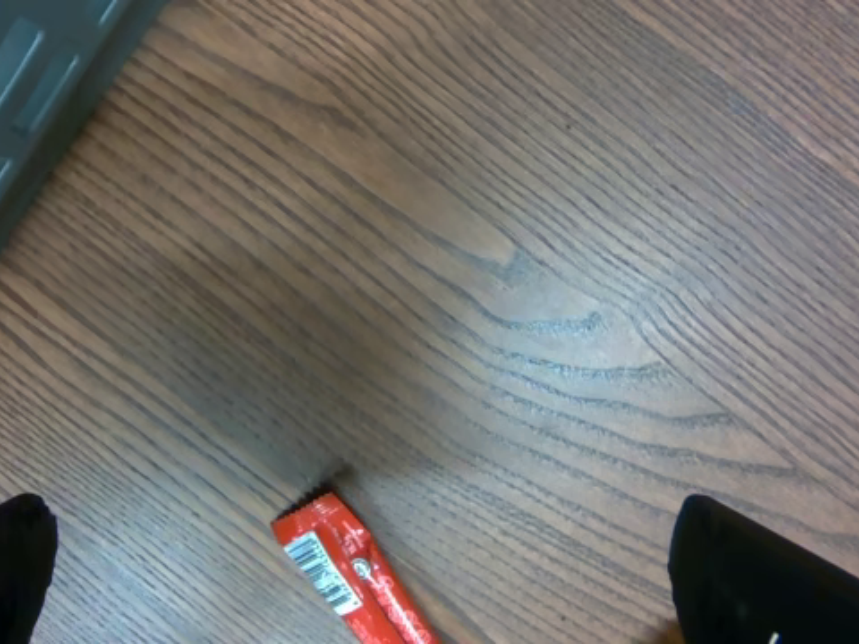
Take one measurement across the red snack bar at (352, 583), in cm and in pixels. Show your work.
Physical span ~ 2.6 cm
Endpoints: (329, 602), (382, 559)
Apparent span = sqrt((382 - 329)**2 + (602 - 559)**2) = 68 px
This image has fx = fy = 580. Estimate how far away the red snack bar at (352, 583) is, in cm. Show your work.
Distance from the camera = focal length * physical span / apparent span = 580 * 2.6 / 68 = 22.2 cm
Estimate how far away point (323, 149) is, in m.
0.213
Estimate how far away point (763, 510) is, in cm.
21.6
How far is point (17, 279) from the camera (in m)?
0.222
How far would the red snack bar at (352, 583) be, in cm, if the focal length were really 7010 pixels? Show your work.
Distance from the camera = focal length * physical span / apparent span = 7010 * 2.6 / 68 = 268.0 cm
